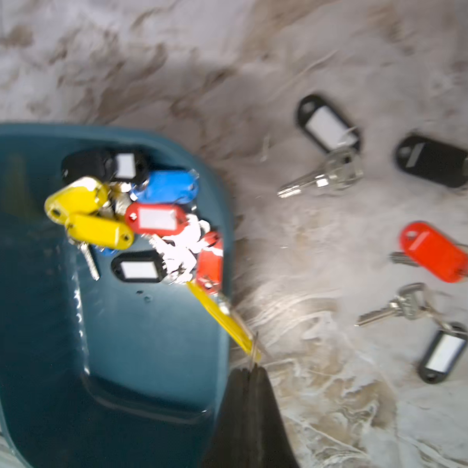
Query: Say how far the yellow tag at (82,197) is from the black tag at (448,345). I need it in cm. Number only.
Result: 28.0
Query: need width of the black tag at (448,345)
I need it in cm. Number only.
Result: 2.3
Query: Checking: how far is the silver key at (339,172) from the red tag at (425,244) (cm)? Number only.
Result: 7.3
Query: The red tag at (425,244) — real length (cm)? Number only.
Result: 5.0
